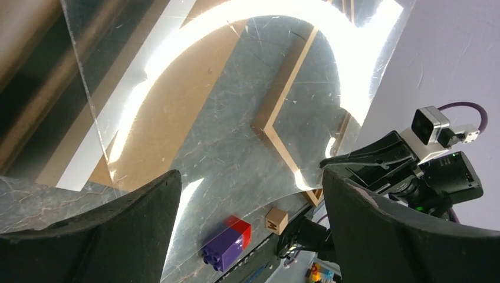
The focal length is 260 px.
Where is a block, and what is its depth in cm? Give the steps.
Pixel: (276, 217)
Endpoints: (266, 215), (286, 225)
Span in the image = sqrt((286 - 266)^2 + (225 - 215)^2) = 22 px
Physical span ≈ 3.9 cm
Depth = focal length * physical span / span in the image = 260 * 3.9 / 22 = 46.1 cm
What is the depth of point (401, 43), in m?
0.718
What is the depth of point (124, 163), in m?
0.184
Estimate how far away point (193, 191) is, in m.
0.263
